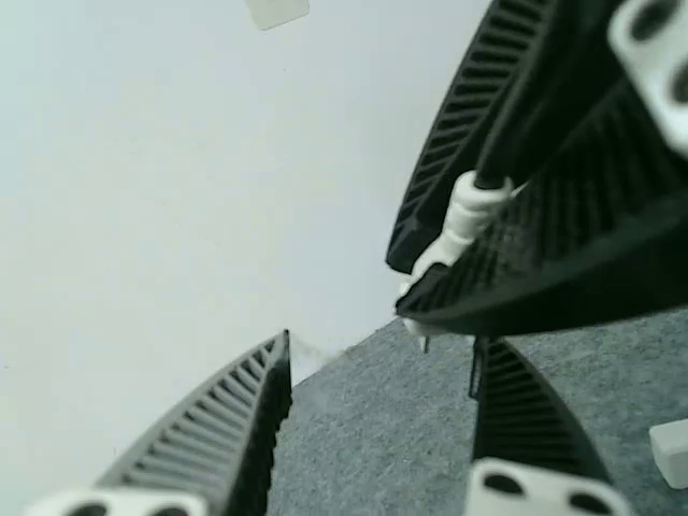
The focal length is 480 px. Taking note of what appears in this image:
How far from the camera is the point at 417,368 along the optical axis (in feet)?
1.354

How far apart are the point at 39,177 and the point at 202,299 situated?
18.2cm

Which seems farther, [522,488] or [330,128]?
[330,128]

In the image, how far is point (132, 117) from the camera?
445 mm

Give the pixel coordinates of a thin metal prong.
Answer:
[427,342]

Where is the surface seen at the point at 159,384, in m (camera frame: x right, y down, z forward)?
(-0.185, 0.127, 0.497)

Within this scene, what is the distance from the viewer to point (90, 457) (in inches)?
19.68

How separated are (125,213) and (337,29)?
267 millimetres

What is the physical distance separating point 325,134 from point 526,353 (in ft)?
0.896

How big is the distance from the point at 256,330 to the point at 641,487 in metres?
0.355

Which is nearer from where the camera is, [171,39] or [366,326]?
[171,39]

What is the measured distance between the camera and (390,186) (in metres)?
0.504

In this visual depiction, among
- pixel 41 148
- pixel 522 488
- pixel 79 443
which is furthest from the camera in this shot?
pixel 79 443

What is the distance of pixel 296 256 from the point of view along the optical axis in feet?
1.639

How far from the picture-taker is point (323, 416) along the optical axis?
1.349 feet

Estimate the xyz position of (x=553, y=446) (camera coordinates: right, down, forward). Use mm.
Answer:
(35, 31, 80)

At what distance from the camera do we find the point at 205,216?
0.469 m

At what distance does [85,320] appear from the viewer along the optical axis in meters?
0.467
